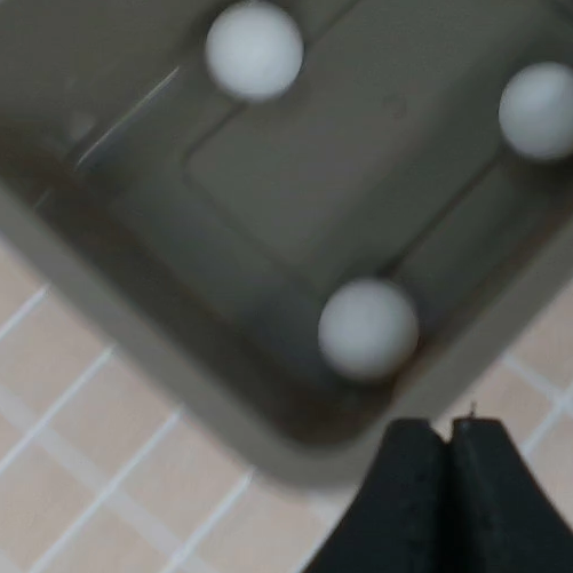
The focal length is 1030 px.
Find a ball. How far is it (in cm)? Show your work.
Position in the image: (252, 45)
Edges: (253, 1), (253, 101)
Size in pixels = 101 - 1 = 100 px
Physical size ≈ 4.1 cm
Distance from the camera = focal length · physical size / size in pixels = 1030 · 4.1 / 100 = 42.2 cm
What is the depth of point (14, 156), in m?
0.39
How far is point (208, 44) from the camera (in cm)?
42.9
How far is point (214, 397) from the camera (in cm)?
32.6
